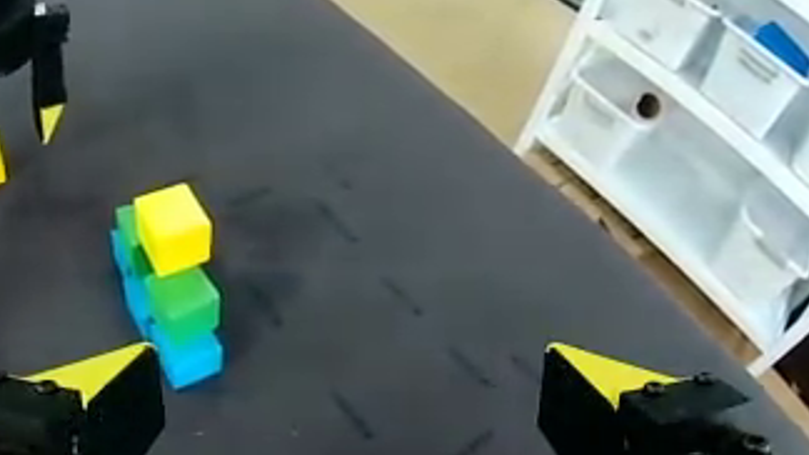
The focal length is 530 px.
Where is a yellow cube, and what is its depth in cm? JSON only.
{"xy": [173, 223], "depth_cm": 24.1}
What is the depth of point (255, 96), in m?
0.48
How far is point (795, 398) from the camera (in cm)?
119.4
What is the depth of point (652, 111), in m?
1.35
